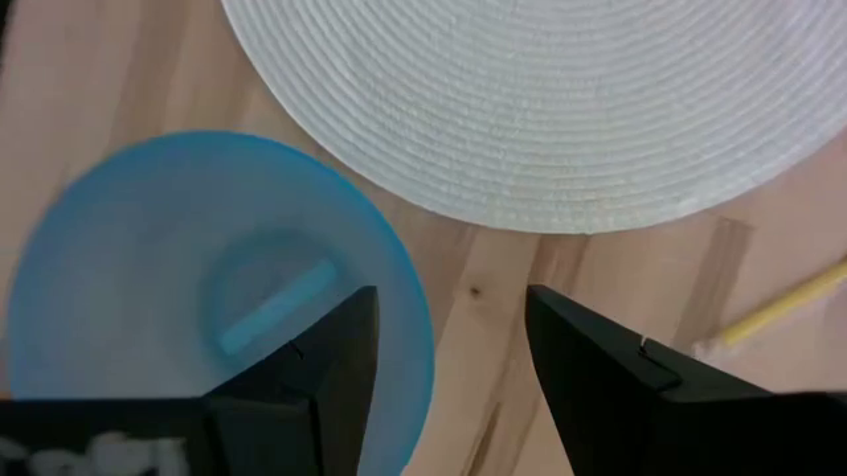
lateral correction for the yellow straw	right 188 millimetres
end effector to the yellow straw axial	95 millimetres
